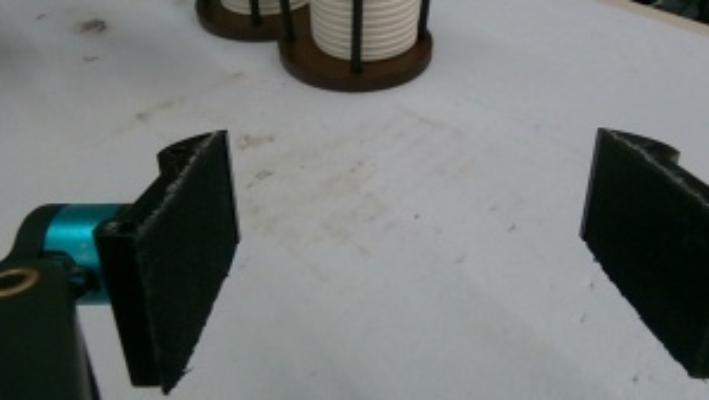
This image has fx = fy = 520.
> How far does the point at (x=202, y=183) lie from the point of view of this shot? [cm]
The point at (x=202, y=183) sits about 9.4 centimeters away.
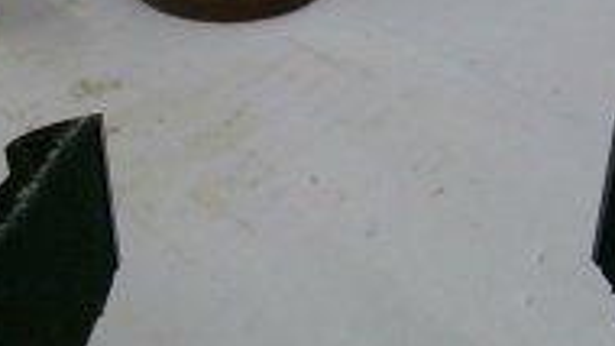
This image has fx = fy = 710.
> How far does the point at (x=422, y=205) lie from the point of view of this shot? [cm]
The point at (x=422, y=205) sits about 24.6 centimeters away.
